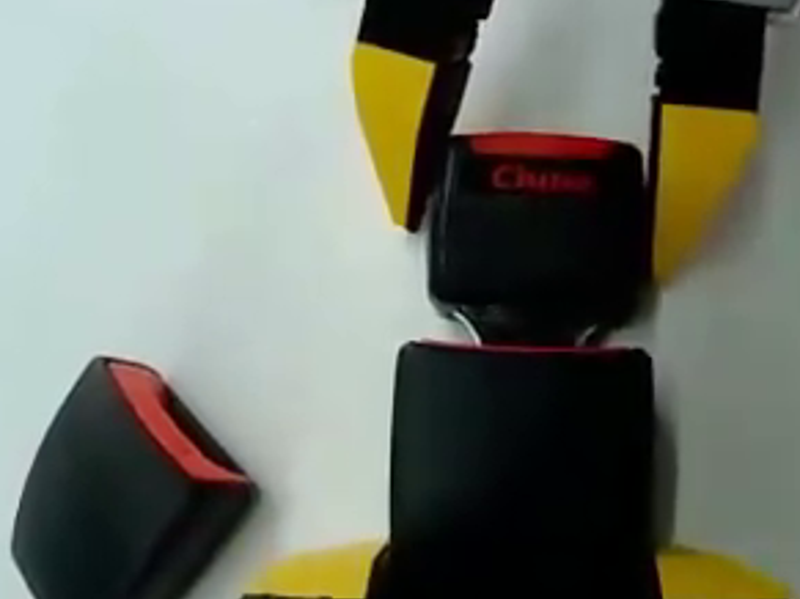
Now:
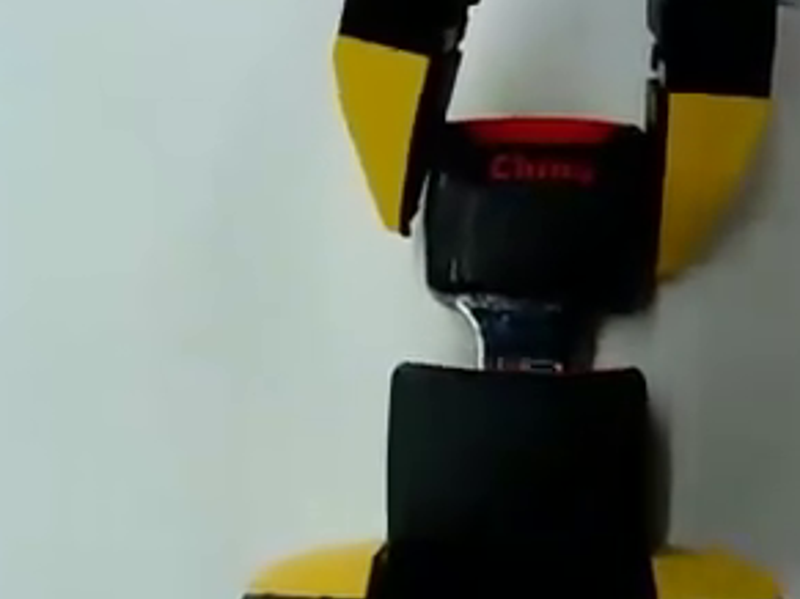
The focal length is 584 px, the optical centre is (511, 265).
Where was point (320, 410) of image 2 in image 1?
[33, 381]
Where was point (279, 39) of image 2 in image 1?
[73, 91]
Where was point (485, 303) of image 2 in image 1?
moved
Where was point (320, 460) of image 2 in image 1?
[28, 417]
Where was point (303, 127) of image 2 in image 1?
[66, 166]
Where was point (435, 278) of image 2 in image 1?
moved
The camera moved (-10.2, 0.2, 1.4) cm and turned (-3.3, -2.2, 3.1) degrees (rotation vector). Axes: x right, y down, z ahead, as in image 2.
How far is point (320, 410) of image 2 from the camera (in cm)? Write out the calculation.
In image 1: (33, 381)
Lens distortion: too large to triangulate
Estimated depth ≈ 13.5 cm
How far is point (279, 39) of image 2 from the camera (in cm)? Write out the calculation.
In image 1: (73, 91)
Lens distortion: too large to triangulate
Estimated depth ≈ 17.5 cm
